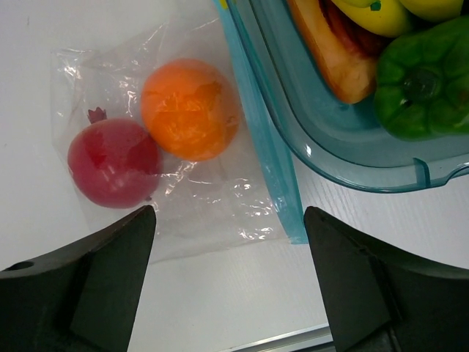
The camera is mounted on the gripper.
[request] Would the red fruit at column 113, row 161 sit on the left once the photo is rotated through 180 degrees?
[reply] no
[request] Along the camera's left-right direction, which way would the red fruit at column 113, row 161 have to move to get closer to the orange fruit at column 190, row 110: left or right?
[reply] right
